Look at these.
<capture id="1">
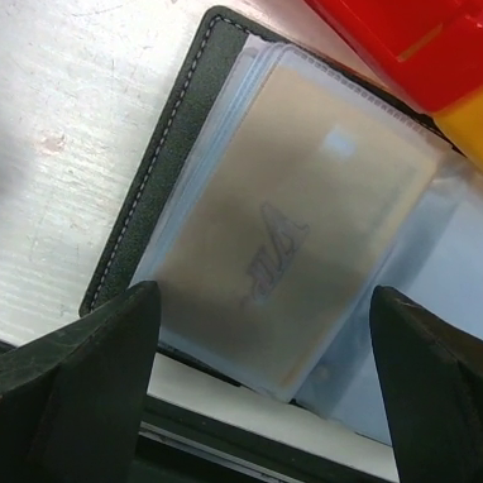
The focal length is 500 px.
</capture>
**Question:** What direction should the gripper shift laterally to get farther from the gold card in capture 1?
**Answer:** left

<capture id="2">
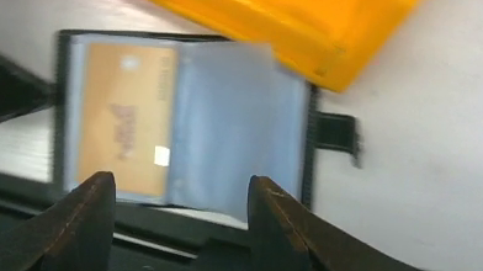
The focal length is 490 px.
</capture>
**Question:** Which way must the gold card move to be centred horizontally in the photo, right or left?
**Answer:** right

